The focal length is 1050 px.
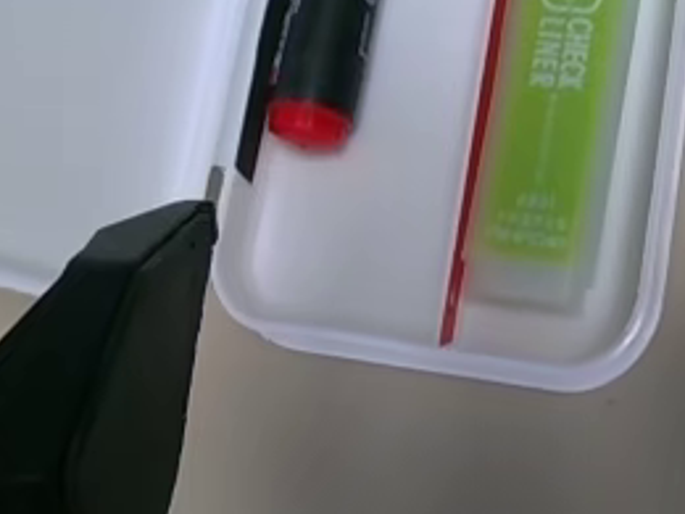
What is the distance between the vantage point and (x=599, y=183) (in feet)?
0.646

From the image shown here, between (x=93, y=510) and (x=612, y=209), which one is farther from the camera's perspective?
(x=612, y=209)

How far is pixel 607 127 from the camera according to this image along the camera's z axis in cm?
19.6

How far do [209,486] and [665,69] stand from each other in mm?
124

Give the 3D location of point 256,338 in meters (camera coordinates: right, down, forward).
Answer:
(-0.017, 0.016, 0.214)

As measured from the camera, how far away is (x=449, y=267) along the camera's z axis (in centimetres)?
20.3

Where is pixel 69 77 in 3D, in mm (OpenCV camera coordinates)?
(-50, -34, 196)

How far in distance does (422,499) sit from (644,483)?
4.2 cm

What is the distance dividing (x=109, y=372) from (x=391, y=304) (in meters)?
0.119

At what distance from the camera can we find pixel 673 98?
0.195m

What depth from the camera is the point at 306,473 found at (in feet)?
0.680

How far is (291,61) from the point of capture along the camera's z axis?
0.687 feet

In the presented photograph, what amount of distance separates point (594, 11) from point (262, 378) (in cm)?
9.9

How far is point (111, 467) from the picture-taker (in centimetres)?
9.2

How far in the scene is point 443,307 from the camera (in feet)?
0.666

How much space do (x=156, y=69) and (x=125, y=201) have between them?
0.027 m

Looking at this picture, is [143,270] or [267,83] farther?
[267,83]

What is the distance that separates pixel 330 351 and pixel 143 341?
108mm

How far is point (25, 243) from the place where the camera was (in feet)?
0.627

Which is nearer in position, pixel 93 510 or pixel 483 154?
pixel 93 510

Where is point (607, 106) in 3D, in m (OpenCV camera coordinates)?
(0.052, -0.029, 0.196)
